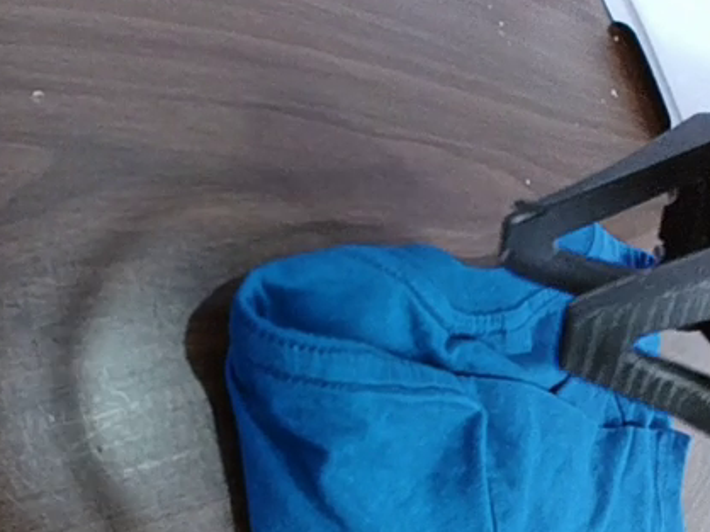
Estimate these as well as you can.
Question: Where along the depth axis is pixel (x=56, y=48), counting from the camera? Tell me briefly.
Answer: Approximately 136 mm.

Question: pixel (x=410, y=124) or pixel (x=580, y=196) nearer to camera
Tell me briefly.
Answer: Pixel (x=580, y=196) is nearer.

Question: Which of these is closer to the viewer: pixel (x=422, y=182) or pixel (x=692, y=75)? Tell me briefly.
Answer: I'd say pixel (x=422, y=182).

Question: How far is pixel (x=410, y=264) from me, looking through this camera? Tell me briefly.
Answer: Approximately 173 mm.

